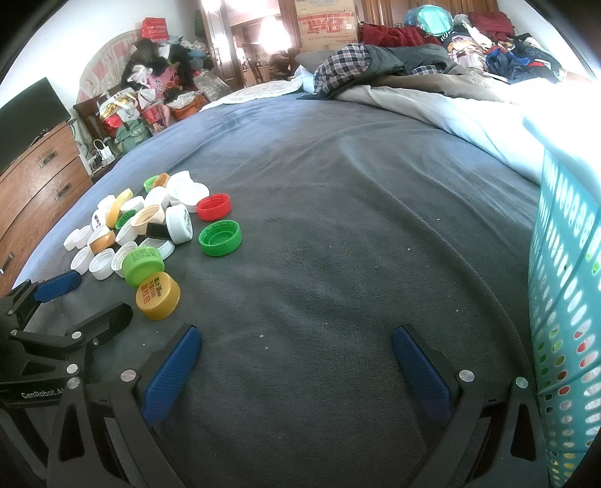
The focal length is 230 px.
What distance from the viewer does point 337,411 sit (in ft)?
0.251

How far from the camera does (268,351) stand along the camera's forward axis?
0.098 m

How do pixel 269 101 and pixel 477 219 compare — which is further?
pixel 269 101

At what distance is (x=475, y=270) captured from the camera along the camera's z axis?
113 mm

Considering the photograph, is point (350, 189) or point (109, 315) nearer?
point (109, 315)

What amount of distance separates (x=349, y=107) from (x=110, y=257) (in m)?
0.552

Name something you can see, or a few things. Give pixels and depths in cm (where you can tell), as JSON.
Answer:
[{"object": "turquoise perforated basket", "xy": [564, 300]}, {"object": "wooden dresser", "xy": [34, 180]}, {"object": "green cap", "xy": [221, 237], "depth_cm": 15.5}, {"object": "red cap", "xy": [214, 207], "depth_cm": 18.3}]

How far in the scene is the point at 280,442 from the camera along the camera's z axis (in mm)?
69

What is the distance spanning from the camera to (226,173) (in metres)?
0.246

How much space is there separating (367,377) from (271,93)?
879 millimetres

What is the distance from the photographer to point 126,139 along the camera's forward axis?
959mm

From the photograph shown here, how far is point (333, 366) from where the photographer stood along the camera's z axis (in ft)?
0.298

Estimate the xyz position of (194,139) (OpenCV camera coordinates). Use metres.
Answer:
(-0.210, -0.247, 0.396)

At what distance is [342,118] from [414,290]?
38.5 centimetres

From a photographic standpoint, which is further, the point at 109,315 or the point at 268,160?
the point at 268,160

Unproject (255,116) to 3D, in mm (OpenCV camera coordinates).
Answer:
(-93, -335, 462)

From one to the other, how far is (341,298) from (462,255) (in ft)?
0.296

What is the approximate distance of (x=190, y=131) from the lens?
0.473m
